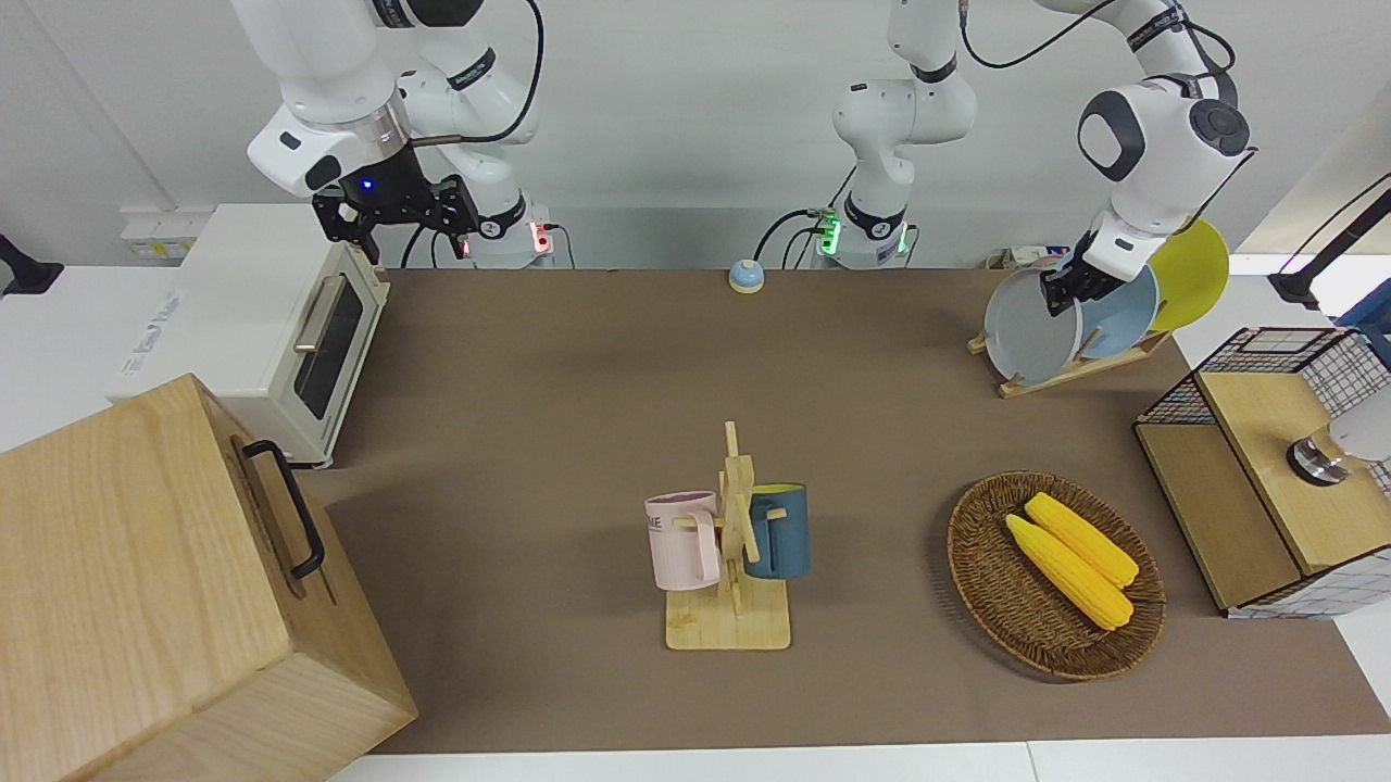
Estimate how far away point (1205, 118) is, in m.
0.714
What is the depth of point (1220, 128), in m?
0.712
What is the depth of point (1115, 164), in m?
0.794
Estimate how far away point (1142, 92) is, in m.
0.776
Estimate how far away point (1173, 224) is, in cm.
79.8
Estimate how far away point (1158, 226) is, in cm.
80.1
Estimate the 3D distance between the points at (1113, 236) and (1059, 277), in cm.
11.7
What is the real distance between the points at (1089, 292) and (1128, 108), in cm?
27.4
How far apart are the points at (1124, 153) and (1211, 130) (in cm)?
8.4
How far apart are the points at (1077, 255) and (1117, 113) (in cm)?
19.3
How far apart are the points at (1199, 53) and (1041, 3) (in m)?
0.195
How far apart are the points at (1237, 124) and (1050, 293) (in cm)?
29.2
